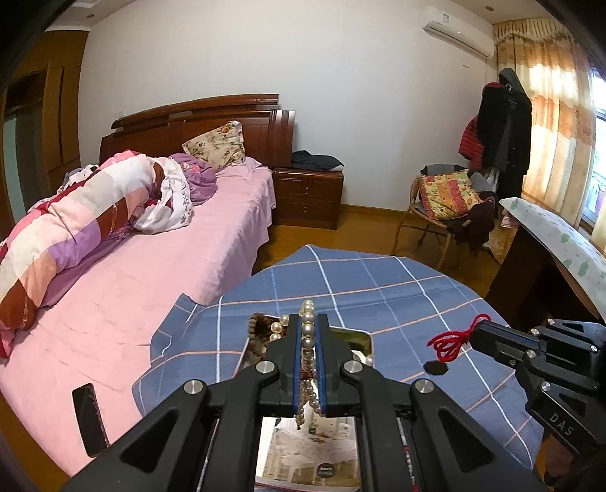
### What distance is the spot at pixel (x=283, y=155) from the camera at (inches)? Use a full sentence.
Measured from the camera, the spot at pixel (x=283, y=155) is 66.4 inches away.

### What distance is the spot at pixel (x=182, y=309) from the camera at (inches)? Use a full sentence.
Measured from the camera, the spot at pixel (x=182, y=309) is 19.7 inches away.

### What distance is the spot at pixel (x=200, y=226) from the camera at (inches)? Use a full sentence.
Measured from the camera, the spot at pixel (x=200, y=226) is 34.6 inches away.

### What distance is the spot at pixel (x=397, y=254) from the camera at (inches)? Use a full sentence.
Measured from the camera, the spot at pixel (x=397, y=254) is 65.4 inches away.

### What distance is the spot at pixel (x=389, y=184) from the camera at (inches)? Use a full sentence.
Measured from the camera, the spot at pixel (x=389, y=184) is 82.5 inches away.

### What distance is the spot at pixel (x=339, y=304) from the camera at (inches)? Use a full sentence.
Measured from the camera, the spot at pixel (x=339, y=304) is 14.8 inches away.

